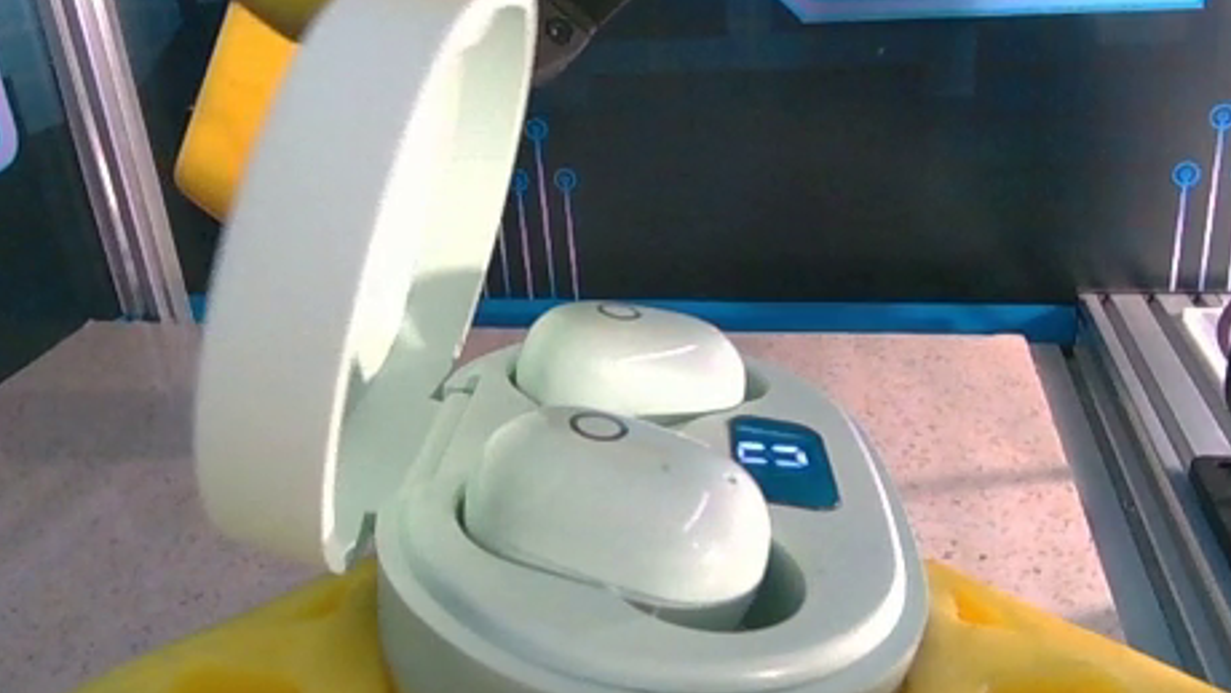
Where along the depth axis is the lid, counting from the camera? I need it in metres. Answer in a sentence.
Looking through the camera, the lid is about 0.057 m away.
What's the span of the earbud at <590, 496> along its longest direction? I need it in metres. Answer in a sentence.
The maximum extent of the earbud at <590, 496> is roughly 0.020 m.
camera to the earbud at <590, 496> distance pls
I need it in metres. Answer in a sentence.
The distance between the camera and the earbud at <590, 496> comes out to 0.069 m.
